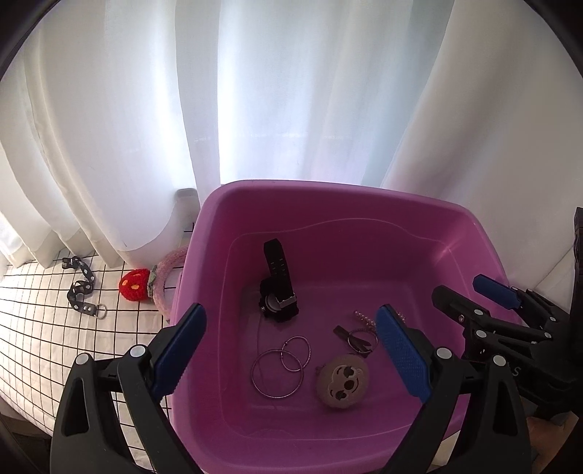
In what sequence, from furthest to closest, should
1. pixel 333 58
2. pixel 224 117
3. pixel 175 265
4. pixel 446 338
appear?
pixel 175 265, pixel 446 338, pixel 224 117, pixel 333 58

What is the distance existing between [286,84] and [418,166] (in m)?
0.172

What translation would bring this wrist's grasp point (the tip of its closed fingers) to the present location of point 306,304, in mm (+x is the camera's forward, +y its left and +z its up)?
(199, -23, -57)

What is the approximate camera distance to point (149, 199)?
26.1 cm

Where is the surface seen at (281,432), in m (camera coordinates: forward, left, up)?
(0.216, 0.014, -0.248)

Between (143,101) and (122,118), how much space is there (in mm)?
35

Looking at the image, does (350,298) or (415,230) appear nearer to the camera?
(415,230)

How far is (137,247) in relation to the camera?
0.279m

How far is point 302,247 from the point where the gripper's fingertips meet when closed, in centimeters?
15.2

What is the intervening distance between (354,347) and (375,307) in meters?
0.078

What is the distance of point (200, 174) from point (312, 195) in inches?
4.85

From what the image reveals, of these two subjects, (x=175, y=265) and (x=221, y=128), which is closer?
(x=221, y=128)

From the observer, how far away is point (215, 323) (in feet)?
0.572

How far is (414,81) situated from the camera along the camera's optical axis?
0.170 metres

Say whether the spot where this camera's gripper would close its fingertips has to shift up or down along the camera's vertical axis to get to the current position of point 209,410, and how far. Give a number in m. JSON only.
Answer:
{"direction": "down", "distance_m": 0.086}

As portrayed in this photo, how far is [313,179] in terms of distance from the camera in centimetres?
26.6

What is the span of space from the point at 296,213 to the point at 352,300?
187 mm

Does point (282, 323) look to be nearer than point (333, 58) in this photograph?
No

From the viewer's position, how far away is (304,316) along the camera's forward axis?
319 mm

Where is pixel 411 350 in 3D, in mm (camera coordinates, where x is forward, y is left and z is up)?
(72, -47, -42)

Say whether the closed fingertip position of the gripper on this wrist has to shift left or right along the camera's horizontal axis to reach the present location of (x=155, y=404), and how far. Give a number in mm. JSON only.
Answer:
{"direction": "left", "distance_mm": 41}

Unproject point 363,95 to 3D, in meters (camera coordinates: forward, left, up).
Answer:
(0.170, -0.068, 0.139)

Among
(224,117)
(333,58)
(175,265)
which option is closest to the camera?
(333,58)

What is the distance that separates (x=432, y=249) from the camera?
0.298m

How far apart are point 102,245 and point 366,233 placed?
1.364 ft

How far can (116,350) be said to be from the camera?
23.9 centimetres

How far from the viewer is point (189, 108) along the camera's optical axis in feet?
0.524
